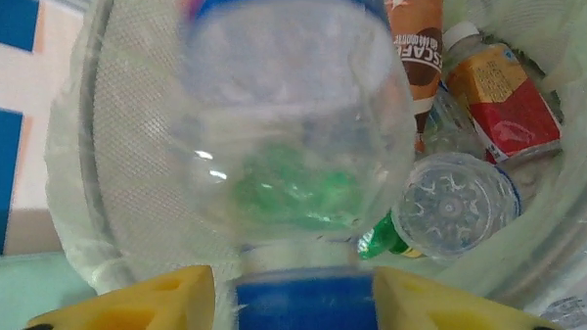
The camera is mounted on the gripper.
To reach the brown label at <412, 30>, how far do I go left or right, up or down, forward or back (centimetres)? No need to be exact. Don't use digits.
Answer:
nine centimetres right / two centimetres up / twenty-two centimetres forward
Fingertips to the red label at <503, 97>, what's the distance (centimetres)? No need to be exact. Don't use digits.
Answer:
twenty-seven centimetres
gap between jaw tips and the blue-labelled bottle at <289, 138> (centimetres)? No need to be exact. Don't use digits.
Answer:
four centimetres
